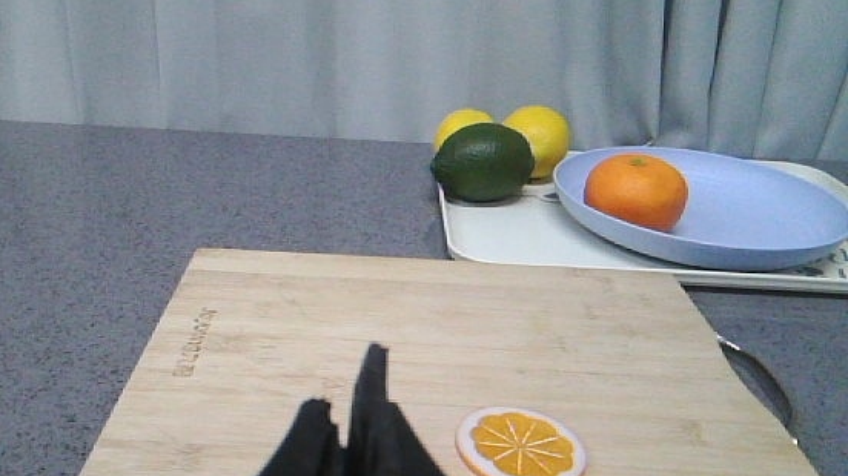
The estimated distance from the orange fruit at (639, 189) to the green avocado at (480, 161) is 0.129 m.
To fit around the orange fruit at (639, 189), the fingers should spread 0.074 m.
